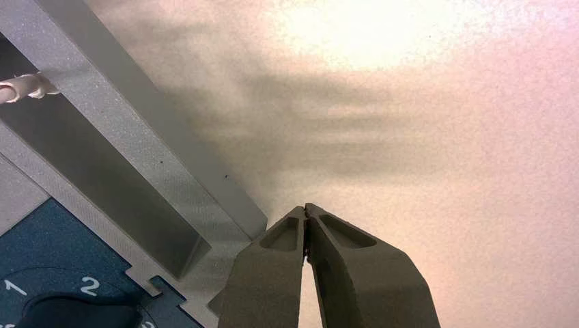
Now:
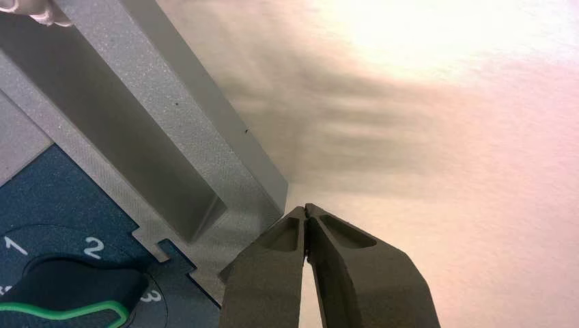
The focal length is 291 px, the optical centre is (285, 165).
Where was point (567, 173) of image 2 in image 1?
[412, 132]
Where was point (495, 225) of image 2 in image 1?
[367, 196]
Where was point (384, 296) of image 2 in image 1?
on the gripper
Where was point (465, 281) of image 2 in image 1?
hidden
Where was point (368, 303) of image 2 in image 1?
on the gripper
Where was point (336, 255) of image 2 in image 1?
on the gripper
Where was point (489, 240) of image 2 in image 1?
[368, 211]
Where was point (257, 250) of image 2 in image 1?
on the gripper
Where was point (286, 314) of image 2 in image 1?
on the gripper
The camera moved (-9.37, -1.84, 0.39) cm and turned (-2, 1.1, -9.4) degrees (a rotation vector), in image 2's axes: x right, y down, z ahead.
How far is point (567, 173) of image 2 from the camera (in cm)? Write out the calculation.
In image 1: (412, 132)
Lens distortion: small
With the camera's turn undone = (412, 132) rotated by (2, -1.1, 9.4) degrees = (410, 143)
Shift in x = 410 − 567 = -157 px
Pixels from centre = 410 − 285 = 125 px
Depth = (focal length × move right − pixels from centre × move ahead) / shift = (291 × (-9.37) − 125 × 0.39) / (-157) = (-2726.67 − 48.75) / (-157) = -2775.42 / (-157) = 17.7 cm
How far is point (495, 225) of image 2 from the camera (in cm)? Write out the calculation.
In image 1: (367, 196)
Lens distortion: small
With the camera's turn undone = (367, 196) rotated by (2, -1.1, 9.4) degrees = (355, 198)
Shift in x = 355 − 495 = -140 px
Pixels from centre = 355 − 285 = 70 px
Depth = (focal length × move right − pixels from centre × move ahead) / shift = (291 × (-9.37) − 70 × 0.39) / (-140) = (-2726.67 − 27.3) / (-140) = -2753.97 / (-140) = 19.7 cm
